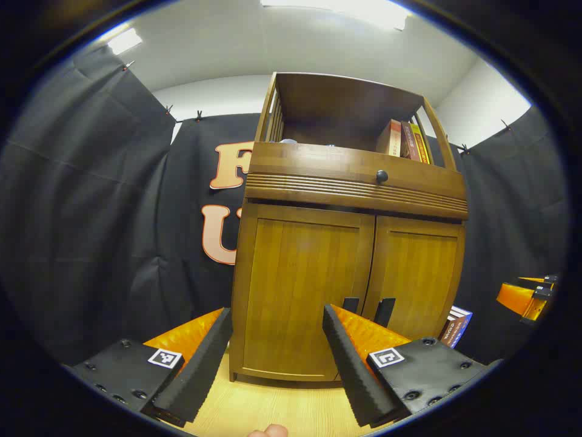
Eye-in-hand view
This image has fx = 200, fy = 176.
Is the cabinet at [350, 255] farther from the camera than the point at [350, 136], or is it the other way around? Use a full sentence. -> Of the cabinet at [350, 255] and the point at [350, 136], the one with the larger depth is the point at [350, 136].
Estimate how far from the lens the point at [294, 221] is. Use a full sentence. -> In camera coordinates, the point at [294, 221] has a depth of 39.7 centimetres.
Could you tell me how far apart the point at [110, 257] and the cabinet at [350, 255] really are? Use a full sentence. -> Going straight from the point at [110, 257] to the cabinet at [350, 255] covers 88.8 centimetres.
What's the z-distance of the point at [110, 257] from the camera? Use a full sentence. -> Measured from the camera, the point at [110, 257] is 52.9 centimetres away.
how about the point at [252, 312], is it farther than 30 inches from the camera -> no
